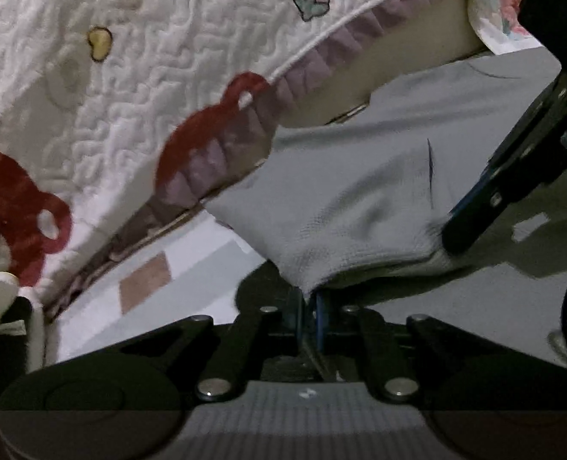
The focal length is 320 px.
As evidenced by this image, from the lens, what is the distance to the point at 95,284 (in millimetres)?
358

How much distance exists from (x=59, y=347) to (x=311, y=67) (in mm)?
483

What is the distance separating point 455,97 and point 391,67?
141mm

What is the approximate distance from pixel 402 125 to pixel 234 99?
0.206 metres

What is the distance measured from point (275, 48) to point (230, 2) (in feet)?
0.286

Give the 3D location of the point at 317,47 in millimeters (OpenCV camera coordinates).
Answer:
(44, -251, 385)

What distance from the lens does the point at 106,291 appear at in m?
0.338

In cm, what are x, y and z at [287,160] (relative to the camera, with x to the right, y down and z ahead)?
(0.5, -8.3, 37.8)

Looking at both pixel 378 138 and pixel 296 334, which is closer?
pixel 296 334

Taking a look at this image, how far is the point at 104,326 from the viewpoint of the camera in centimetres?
28.7

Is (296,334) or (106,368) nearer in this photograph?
(106,368)

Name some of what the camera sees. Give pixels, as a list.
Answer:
- grey knit garment [344,195]

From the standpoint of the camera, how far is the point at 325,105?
43.0cm

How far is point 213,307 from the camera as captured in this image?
25.2 centimetres

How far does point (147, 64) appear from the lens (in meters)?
0.312

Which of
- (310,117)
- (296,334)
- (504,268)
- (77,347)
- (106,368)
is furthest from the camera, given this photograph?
(310,117)

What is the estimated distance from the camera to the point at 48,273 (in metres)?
0.344

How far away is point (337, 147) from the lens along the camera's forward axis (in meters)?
0.363
